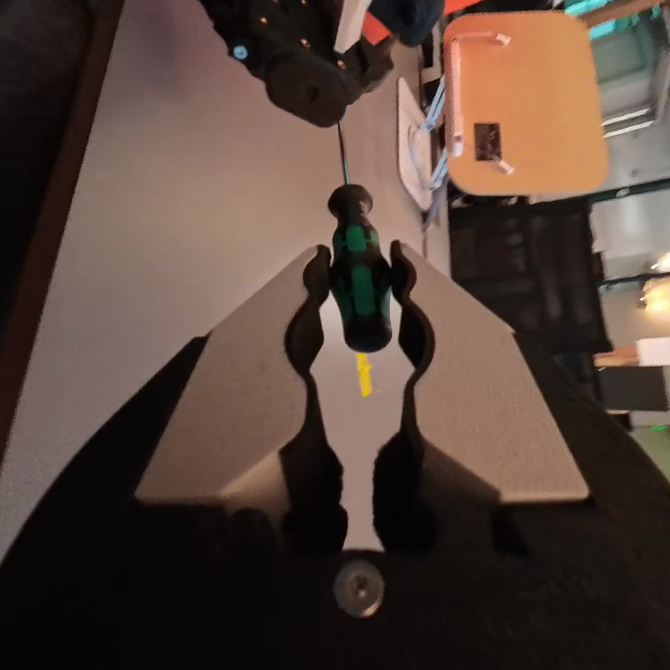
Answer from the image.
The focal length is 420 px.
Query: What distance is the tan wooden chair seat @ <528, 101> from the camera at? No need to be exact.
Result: 0.61m
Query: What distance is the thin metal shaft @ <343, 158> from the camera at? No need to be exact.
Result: 0.51m
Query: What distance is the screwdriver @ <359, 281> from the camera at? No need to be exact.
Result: 0.13m
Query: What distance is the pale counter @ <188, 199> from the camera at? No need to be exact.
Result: 0.30m
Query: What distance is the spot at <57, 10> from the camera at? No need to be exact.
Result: 0.26m
